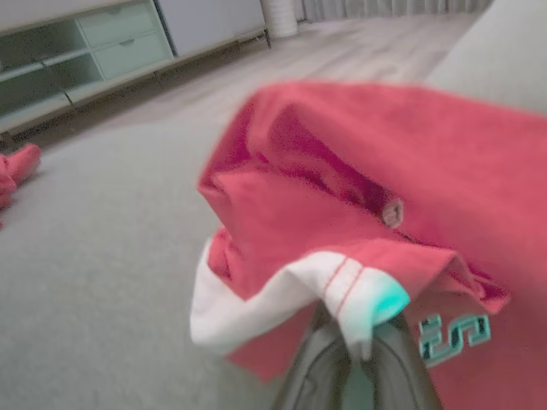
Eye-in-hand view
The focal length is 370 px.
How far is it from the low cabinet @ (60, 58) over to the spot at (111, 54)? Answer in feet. Approx. 0.8 ft
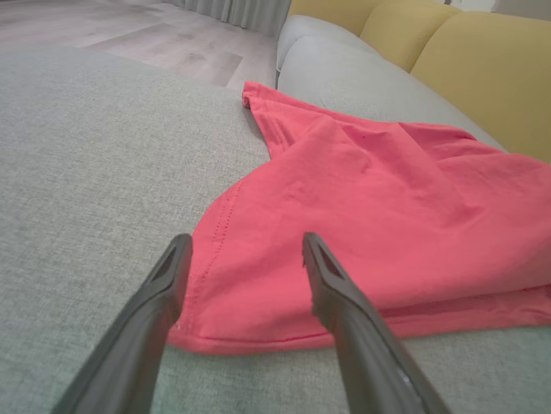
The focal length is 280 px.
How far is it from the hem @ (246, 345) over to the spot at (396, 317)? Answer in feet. Approx. 0.3 ft
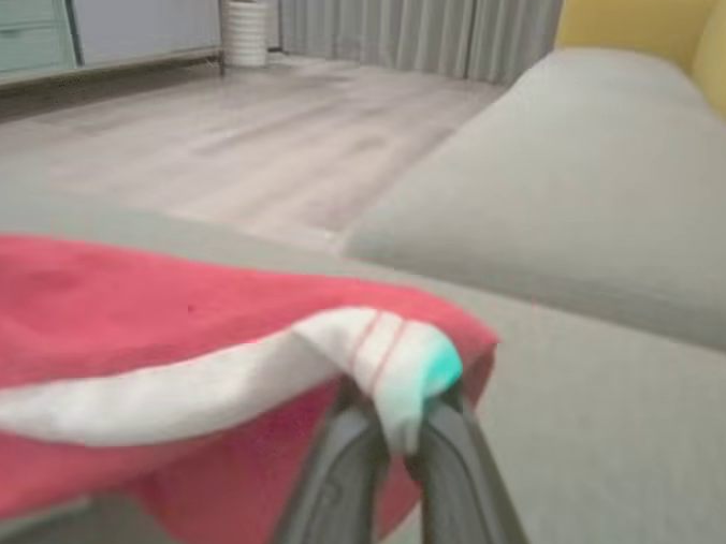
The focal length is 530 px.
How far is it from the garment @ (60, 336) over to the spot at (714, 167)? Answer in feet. Approx. 2.9 ft
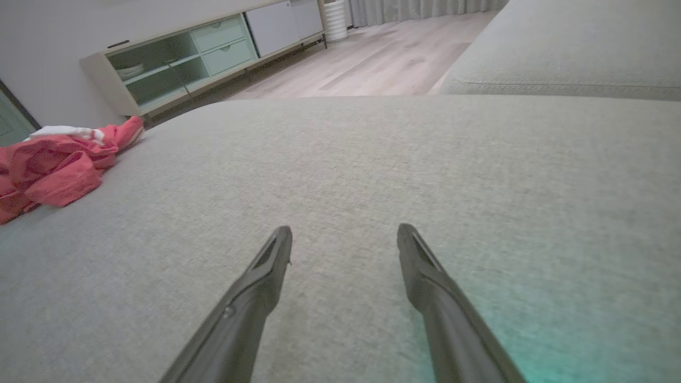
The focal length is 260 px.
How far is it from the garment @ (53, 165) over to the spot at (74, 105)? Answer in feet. Approx. 6.2 ft
